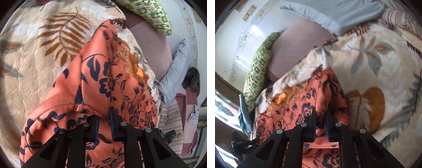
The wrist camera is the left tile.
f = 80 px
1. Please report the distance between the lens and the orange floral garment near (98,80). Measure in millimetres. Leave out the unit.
120
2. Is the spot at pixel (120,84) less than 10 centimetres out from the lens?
nope
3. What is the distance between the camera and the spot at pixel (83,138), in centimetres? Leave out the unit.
6.2
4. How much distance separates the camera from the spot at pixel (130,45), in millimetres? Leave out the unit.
283
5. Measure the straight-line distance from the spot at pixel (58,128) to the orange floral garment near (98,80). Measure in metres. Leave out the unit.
0.091
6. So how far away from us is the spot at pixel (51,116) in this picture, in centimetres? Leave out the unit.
7.9
